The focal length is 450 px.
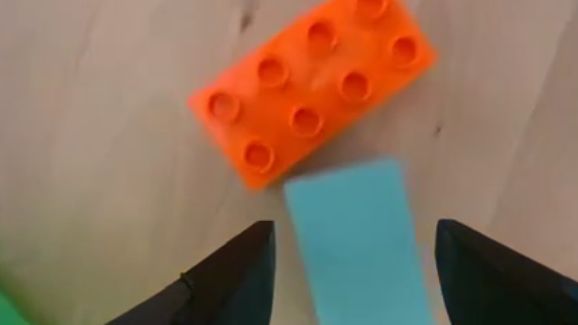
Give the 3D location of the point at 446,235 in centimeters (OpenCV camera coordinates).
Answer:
(3.3, 1.5, 9.3)

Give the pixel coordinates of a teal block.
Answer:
(360,274)

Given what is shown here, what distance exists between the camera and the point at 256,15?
0.149m

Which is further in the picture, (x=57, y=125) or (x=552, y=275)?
(x=57, y=125)

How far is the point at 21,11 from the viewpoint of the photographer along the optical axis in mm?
153

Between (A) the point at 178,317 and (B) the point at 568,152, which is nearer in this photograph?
(A) the point at 178,317

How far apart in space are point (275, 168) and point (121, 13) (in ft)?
0.271

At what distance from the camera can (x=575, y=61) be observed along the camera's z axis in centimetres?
14.2

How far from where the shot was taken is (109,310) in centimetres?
15.8

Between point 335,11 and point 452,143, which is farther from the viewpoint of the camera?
point 452,143

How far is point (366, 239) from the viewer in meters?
0.124

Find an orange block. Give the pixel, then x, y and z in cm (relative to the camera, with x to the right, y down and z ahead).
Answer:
(314, 77), at (0.7, -2.3, 11.9)

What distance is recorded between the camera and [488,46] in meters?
0.141

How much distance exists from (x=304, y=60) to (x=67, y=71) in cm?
8.7

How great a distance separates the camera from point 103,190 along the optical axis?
0.514 feet

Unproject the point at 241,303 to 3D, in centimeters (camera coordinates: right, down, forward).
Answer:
(-0.8, 2.3, 7.4)

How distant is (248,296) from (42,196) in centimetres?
10.9

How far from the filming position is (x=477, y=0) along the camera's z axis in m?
0.141

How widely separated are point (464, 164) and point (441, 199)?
0.54 inches
